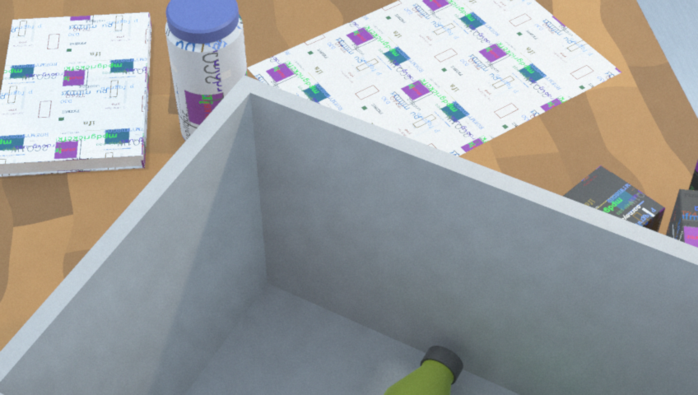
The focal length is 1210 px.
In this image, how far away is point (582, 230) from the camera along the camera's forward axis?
2.510 feet

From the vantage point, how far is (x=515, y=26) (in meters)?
1.217

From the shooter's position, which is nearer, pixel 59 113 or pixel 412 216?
pixel 412 216

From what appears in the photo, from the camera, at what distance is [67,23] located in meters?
1.198

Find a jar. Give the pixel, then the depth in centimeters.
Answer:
(203, 56), 101.0 centimeters

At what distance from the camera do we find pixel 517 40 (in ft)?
3.946

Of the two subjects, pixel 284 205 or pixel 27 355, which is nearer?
pixel 27 355

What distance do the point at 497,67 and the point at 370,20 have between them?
0.142 metres

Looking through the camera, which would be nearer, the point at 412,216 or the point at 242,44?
the point at 412,216

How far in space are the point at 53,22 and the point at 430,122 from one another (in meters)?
0.390

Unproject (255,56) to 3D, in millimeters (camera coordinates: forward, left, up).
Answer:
(1190, 92, 139)

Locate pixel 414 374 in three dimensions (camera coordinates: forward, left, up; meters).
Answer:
(0.890, -0.048, -0.131)

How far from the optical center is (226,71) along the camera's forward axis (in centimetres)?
103.0

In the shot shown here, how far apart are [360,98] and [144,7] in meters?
0.259

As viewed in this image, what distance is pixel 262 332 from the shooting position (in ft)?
3.175

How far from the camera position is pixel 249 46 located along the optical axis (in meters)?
1.200

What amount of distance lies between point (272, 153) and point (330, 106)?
0.277 meters

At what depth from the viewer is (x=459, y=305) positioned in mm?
887
